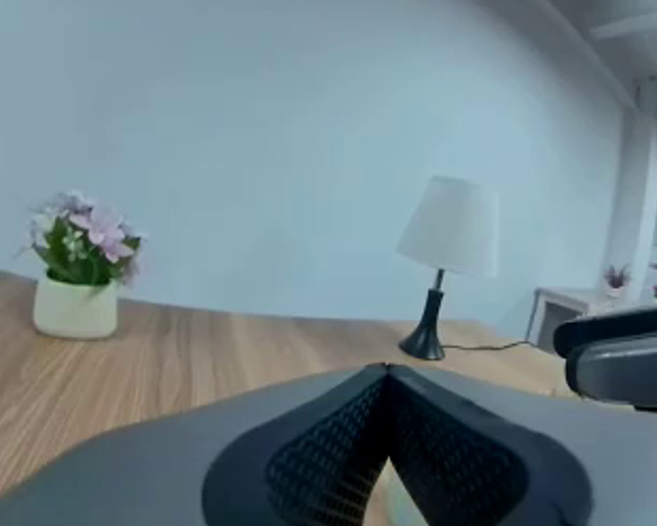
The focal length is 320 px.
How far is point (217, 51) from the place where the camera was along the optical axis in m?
0.985

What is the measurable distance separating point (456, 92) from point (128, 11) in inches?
56.55

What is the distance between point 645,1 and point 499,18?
1.053m

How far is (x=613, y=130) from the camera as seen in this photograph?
6.067 ft

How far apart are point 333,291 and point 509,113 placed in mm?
1344

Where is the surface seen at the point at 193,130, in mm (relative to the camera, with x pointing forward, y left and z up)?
(1057, 493, 448)

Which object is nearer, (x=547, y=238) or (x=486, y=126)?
(x=486, y=126)

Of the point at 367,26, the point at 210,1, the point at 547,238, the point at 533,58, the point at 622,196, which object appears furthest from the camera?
the point at 622,196

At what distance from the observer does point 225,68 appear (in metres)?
1.015

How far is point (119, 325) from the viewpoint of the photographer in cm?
51.4

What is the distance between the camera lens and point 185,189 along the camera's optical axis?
1112mm

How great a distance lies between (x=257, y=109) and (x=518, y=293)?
183.3 cm

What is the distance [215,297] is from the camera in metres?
1.260

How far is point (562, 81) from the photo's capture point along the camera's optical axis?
1509mm

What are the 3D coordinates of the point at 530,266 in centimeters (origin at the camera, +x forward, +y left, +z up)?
(181.8, -129.0, -6.5)

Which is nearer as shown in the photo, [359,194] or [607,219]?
[359,194]

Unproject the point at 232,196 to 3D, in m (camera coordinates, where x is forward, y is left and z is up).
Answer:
(1.169, 0.361, 0.237)

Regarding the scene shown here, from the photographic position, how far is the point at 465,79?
4.250 feet

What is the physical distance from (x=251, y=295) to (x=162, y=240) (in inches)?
15.49

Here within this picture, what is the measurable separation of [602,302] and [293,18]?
94.54 inches

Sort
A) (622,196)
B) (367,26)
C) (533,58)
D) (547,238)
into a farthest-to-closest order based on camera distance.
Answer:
(622,196), (547,238), (533,58), (367,26)

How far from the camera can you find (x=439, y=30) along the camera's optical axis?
1176 millimetres

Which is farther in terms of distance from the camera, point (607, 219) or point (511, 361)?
point (607, 219)
